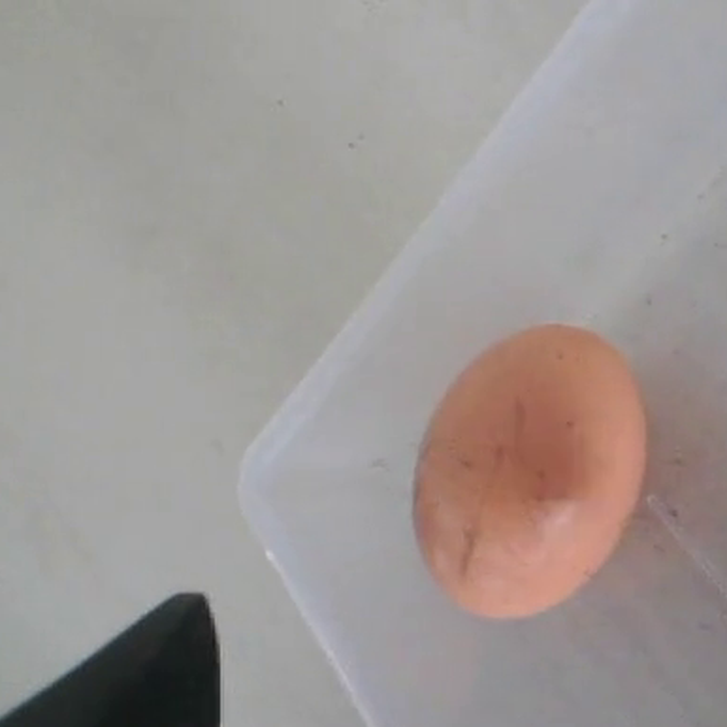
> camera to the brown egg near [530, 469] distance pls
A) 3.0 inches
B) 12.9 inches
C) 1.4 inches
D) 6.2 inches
D)
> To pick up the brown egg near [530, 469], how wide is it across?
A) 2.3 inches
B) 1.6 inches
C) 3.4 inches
B)
